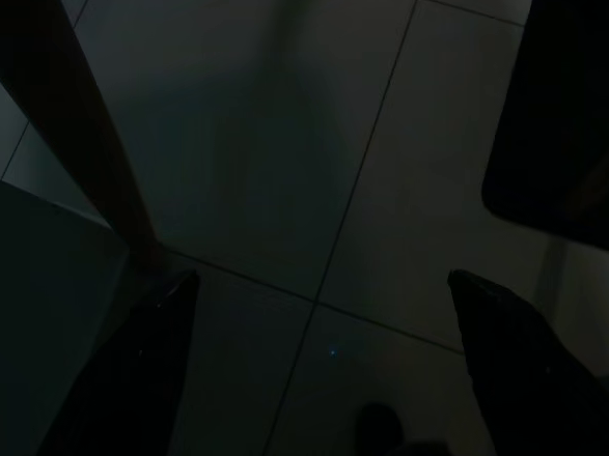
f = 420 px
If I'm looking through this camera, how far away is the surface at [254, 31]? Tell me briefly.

I'd say 81.6 cm.

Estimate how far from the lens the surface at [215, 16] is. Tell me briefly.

Its depth is about 82.1 cm.

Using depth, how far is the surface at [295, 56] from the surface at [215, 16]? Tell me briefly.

It comes to 18.5 cm.

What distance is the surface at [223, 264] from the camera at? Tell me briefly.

About 70.9 cm from the camera.

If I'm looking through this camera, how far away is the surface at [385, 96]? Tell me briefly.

It's roughly 77.7 cm from the lens.

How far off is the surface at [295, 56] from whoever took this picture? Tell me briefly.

Maybe 80.2 cm.

